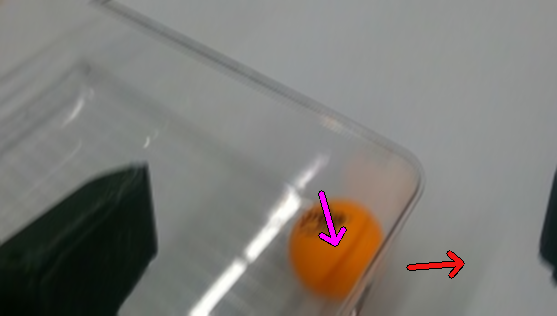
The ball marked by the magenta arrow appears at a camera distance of 15 centimetres.
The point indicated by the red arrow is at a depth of 18 centimetres.
